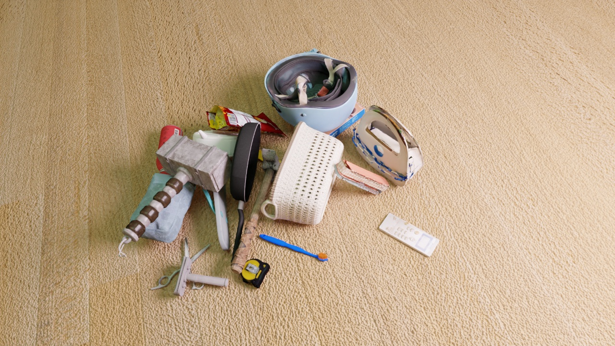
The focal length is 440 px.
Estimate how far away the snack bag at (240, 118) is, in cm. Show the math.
Edges: (207, 121), (279, 128)
Physical span across the line of sight ≈ 20.2 cm
Span in pixels = √((279 - 207)² + (128 - 121)²) = 72 px
Depth = focal length · physical span / span in pixels = 440 · 20.2 / 72 = 123.4 cm
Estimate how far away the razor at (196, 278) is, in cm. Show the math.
Edges: (176, 284), (228, 284)
Physical span across the line of sight ≈ 12.2 cm
Span in pixels = 228 - 176 = 52 px
Depth = focal length · physical span / span in pixels = 440 · 12.2 / 52 = 103.2 cm
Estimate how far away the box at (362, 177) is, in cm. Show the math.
Edges: (335, 166), (386, 189)
Physical span across the line of sight ≈ 13.6 cm
Span in pixels = √((386 - 335)² + (189 - 166)²) = 56 px
Depth = focal length · physical span / span in pixels = 440 · 13.6 / 56 = 106.9 cm
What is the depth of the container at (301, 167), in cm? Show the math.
Edges: (325, 133), (286, 220)
Physical span across the line of sight ≈ 23.5 cm
Span in pixels = √((325 - 286)² + (220 - 133)²) = 95 px
Depth = focal length · physical span / span in pixels = 440 · 23.5 / 95 = 108.8 cm
